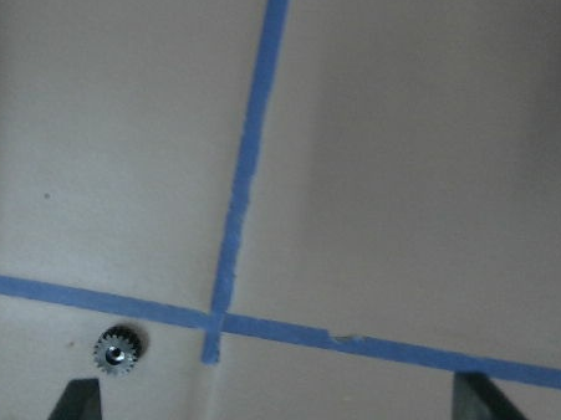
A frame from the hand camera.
<question>Compute the distance along the gripper's forward axis from the finger tips to the toothed twin gear @ 118,348. No need to be exact.</question>
<answer>5 inches</answer>
<question>From the wrist camera, does the toothed twin gear @ 118,348 show up left or right of the gripper?</question>
<answer>Left</answer>
